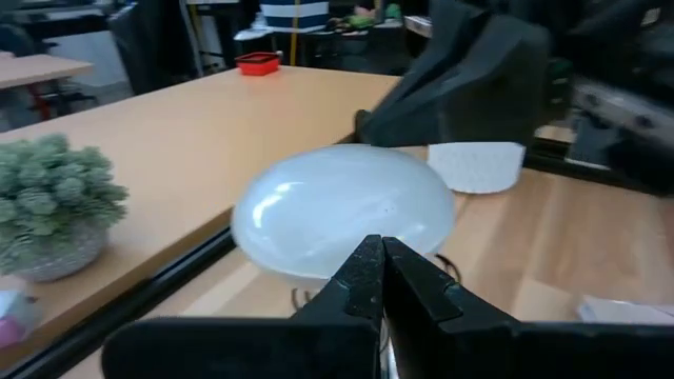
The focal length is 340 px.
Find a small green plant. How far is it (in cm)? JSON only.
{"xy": [59, 193], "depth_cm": 30.0}
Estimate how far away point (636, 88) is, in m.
0.13
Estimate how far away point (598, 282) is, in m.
0.31
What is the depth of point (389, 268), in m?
0.09
